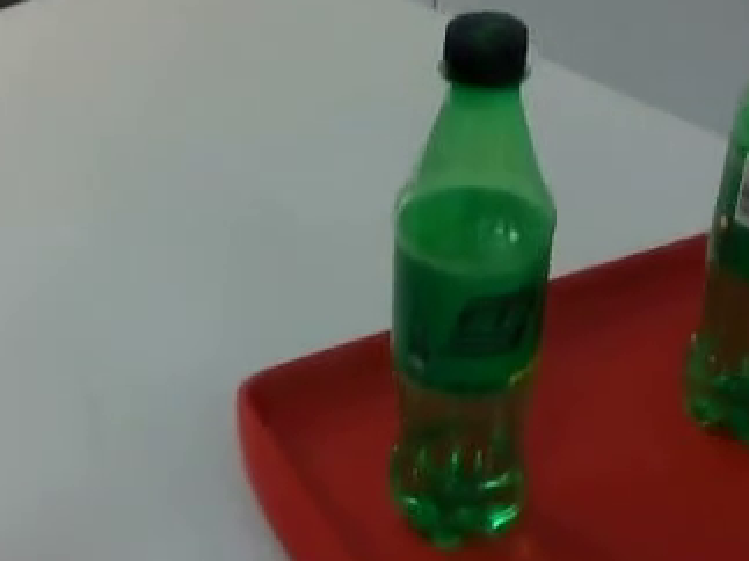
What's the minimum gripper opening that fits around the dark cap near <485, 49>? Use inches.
roughly 1.1 inches

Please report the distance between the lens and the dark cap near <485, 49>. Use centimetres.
roughly 48.9 centimetres

